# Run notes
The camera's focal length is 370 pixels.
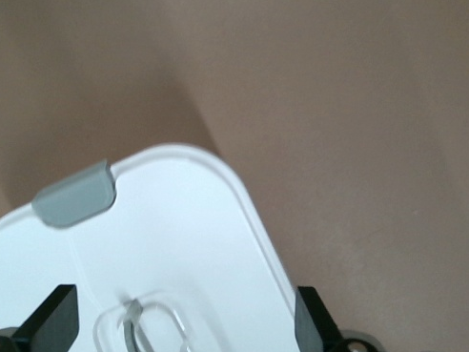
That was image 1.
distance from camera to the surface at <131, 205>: 27.2 centimetres
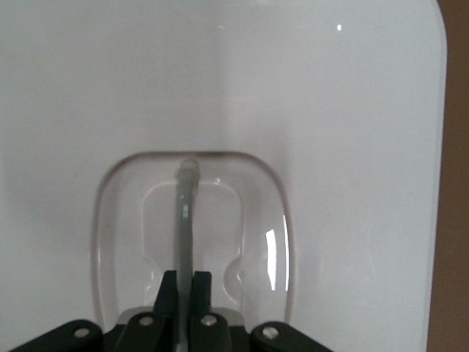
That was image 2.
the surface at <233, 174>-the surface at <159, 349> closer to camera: the surface at <159, 349>
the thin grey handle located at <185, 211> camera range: 17.8 centimetres
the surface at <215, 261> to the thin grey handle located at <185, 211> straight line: 3.3 centimetres
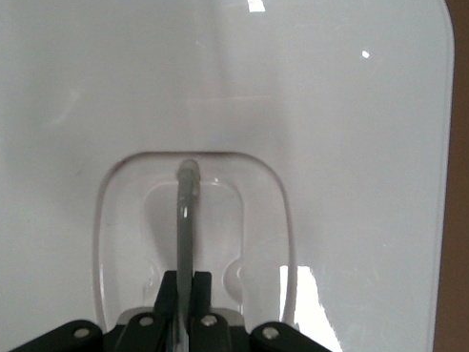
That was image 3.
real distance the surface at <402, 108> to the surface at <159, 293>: 12.7 centimetres
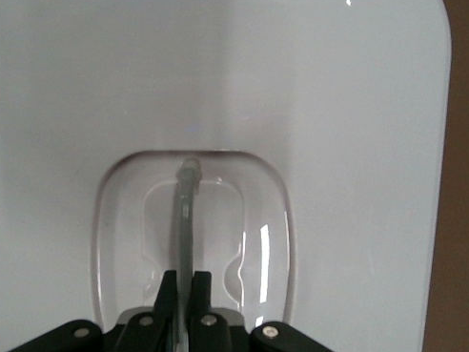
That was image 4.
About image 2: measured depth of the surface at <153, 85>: 17.8 centimetres
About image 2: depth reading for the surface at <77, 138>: 17.9 centimetres
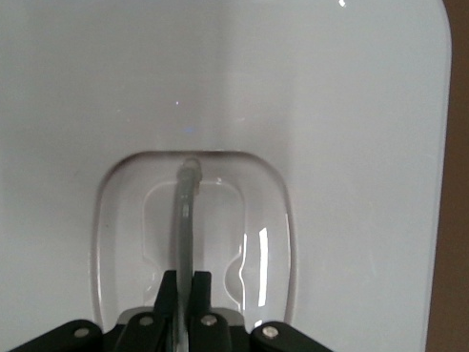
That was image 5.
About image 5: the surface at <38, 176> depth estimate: 16.5 centimetres
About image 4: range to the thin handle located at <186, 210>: 16.6 centimetres
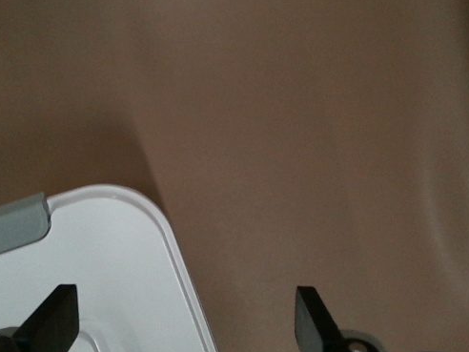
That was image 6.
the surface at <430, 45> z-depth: 47.5 centimetres
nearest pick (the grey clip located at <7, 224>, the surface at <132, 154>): the grey clip located at <7, 224>
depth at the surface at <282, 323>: 50.4 centimetres
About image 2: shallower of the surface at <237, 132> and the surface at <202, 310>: the surface at <202, 310>
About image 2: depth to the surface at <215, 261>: 19.0 centimetres
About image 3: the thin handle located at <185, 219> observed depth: 16.1 centimetres
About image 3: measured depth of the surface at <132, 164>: 16.8 centimetres
